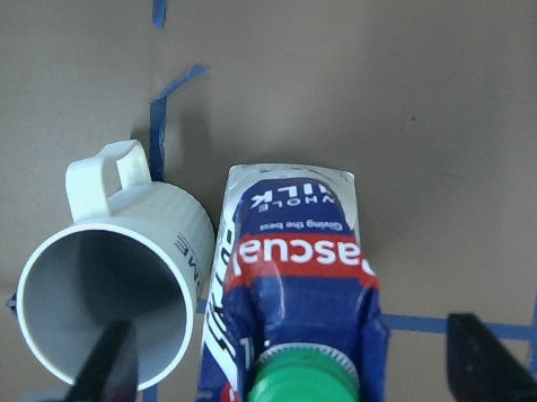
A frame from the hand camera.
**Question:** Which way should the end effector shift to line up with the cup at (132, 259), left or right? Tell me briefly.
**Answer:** Left, that's it.

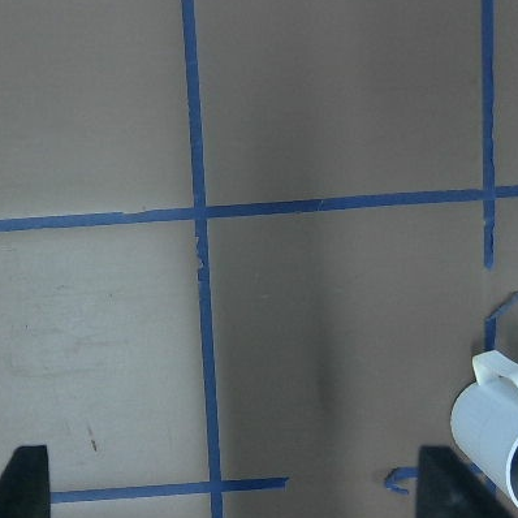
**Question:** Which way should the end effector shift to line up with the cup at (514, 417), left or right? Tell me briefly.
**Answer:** Right, that's it.

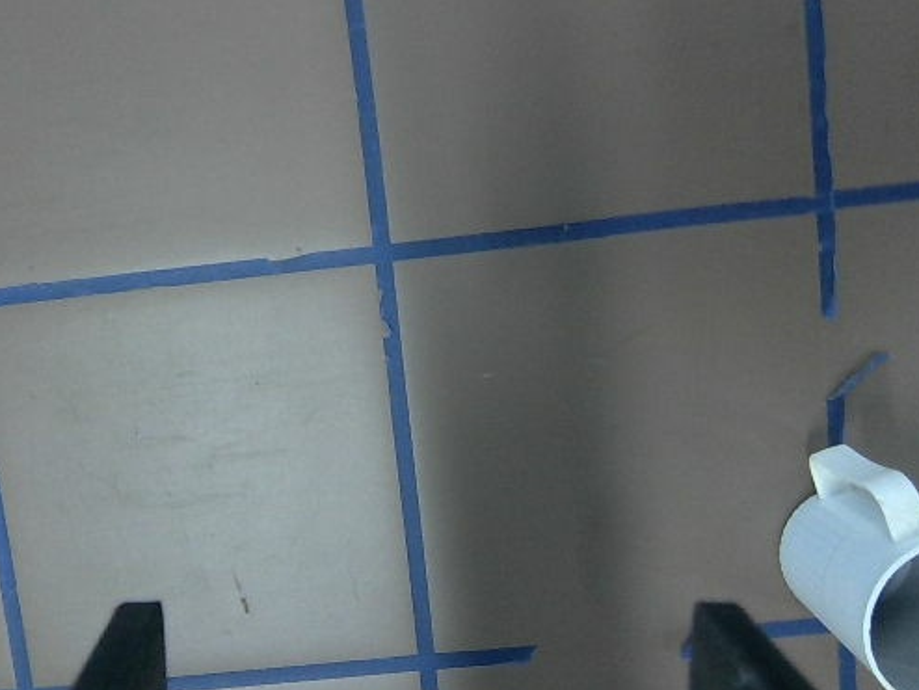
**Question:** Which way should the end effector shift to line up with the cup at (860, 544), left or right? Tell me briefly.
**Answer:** Right, that's it.

